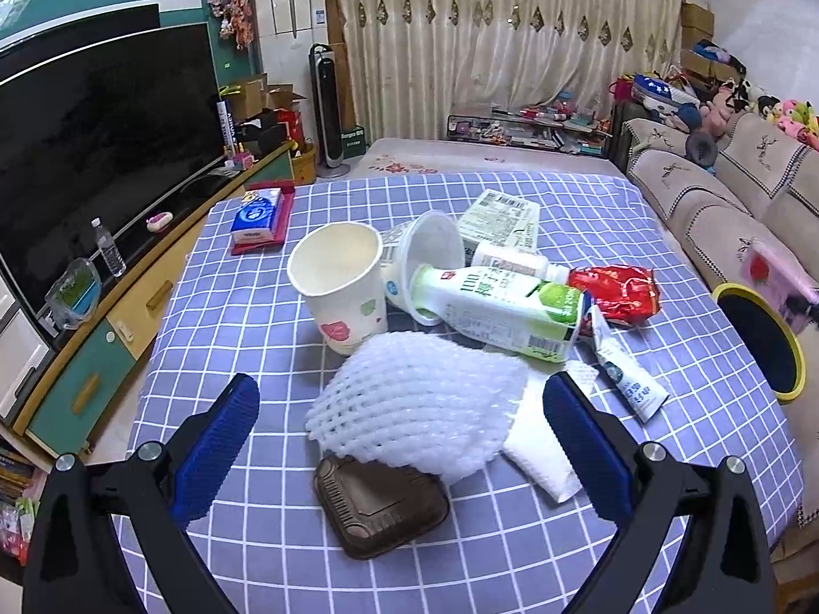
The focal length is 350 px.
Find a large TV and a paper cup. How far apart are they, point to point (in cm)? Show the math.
Large TV: pixel (109, 166), depth ≈ 100.1 cm
Paper cup: pixel (334, 265), depth ≈ 25.6 cm
Difference across the image ≈ 122.3 cm
Depth difference = 100.1 - 25.6 = 74.5 cm
Distance = √(difference across the image² + depth difference²) = √(122.3² + 74.5²) = 143.2 cm
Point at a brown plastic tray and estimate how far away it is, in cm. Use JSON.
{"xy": [375, 504], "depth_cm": 15.4}
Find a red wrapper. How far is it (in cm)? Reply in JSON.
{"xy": [626, 293], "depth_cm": 27.8}
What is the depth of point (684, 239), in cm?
117.3
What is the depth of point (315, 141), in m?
2.286
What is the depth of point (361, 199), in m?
0.440
